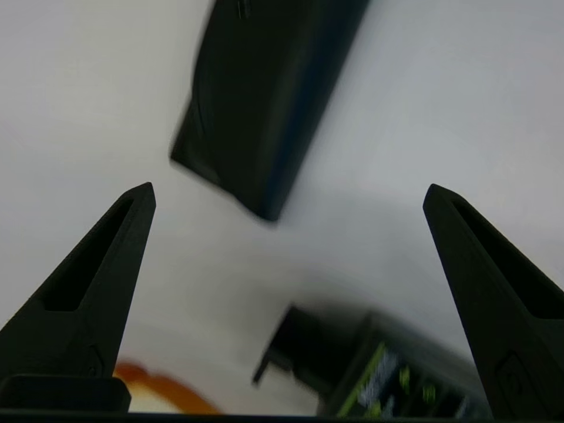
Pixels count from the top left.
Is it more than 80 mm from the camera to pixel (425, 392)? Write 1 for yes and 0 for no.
1
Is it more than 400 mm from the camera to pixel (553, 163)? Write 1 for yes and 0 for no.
0
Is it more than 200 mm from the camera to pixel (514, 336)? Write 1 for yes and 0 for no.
0
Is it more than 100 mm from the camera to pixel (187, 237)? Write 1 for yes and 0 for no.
1
